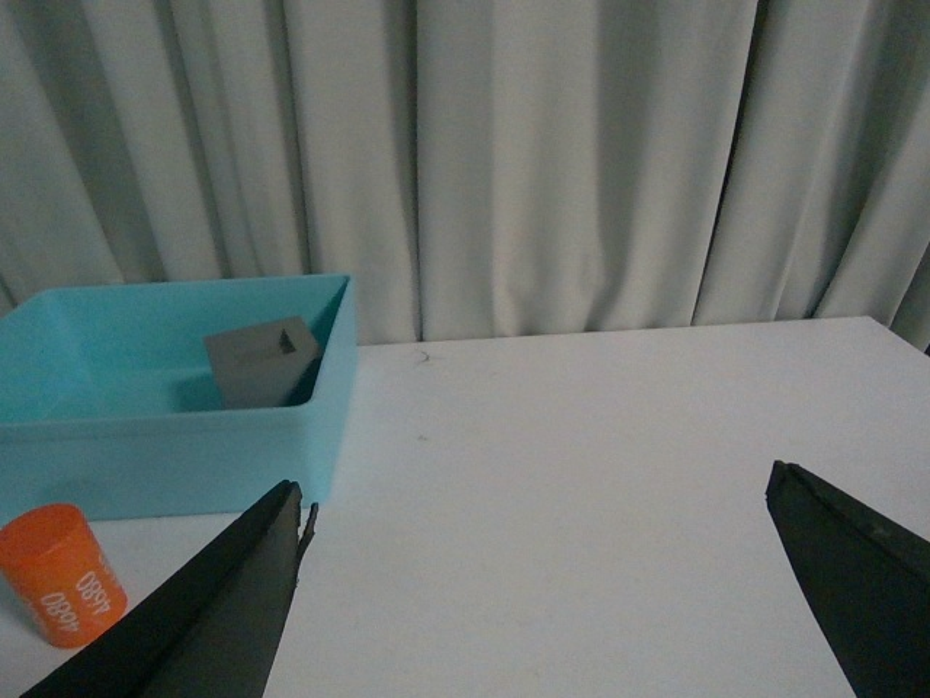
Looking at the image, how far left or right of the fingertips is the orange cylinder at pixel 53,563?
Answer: left by 24.5 centimetres
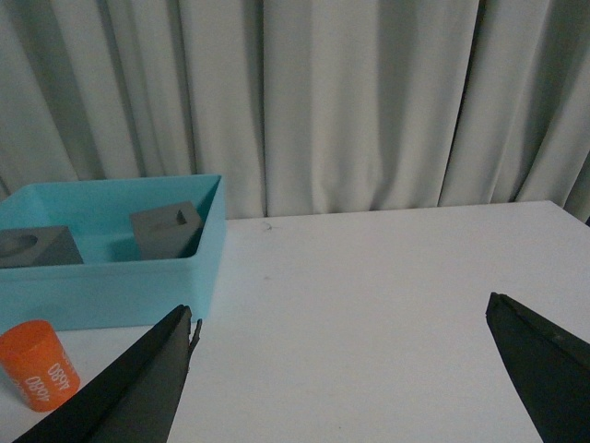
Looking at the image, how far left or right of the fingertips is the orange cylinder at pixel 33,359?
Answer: left by 24.5 centimetres
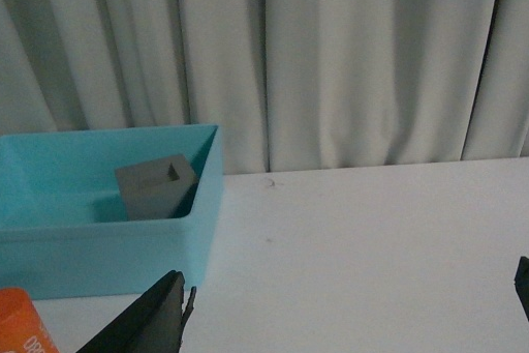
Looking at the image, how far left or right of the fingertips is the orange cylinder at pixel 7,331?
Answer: left by 24.5 centimetres
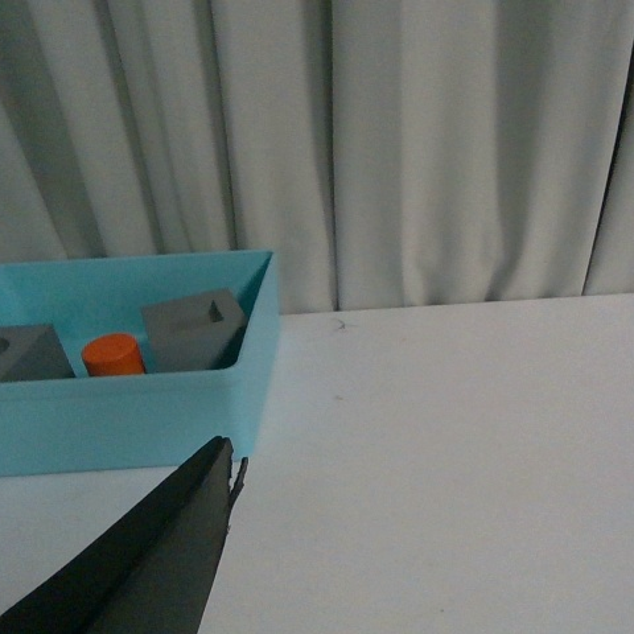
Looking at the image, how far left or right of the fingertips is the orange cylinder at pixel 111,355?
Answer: left by 24.4 centimetres
